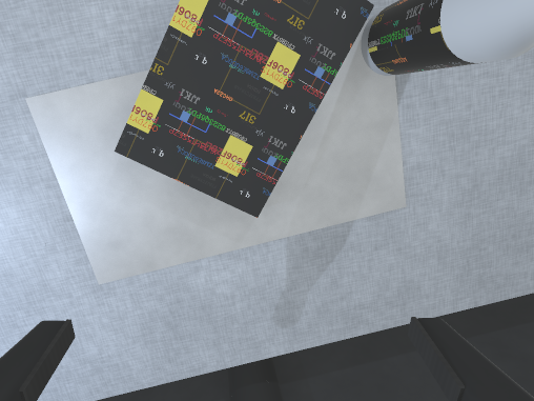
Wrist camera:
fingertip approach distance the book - 10.1 inches
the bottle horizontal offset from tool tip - 5.5 inches to the right
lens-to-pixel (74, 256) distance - 14.3 inches
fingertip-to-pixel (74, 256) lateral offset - 7.3 inches to the left
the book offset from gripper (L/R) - 0.1 inches to the right
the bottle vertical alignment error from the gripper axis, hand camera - 3.6 inches up
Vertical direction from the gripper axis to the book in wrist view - Up
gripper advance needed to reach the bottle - 6.5 inches
